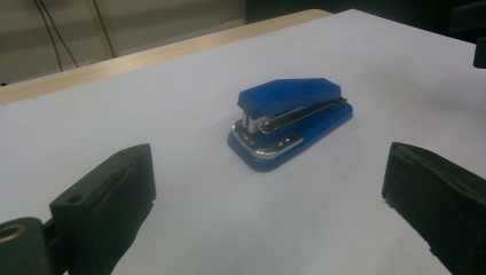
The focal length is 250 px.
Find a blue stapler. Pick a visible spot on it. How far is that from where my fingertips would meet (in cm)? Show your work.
Where the fingertips would meet: at (264, 154), depth ~ 11.4 cm
Blue stapler: at (272, 134), depth ~ 21.5 cm
Forward = object depth - fingertip depth = 21.5 - 11.4 = 10.1 cm
Right of the fingertips ~ 1.5 cm
Down from the fingertips ~ -1.0 cm
Total distance = sqrt(forward**2 + right**2 + down**2) = sqrt(10.1**2 + 1.5**2 + (-1.0)**2) = 10.3 cm
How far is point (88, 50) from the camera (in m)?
1.240
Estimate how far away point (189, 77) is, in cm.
32.3
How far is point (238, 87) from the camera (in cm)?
30.7
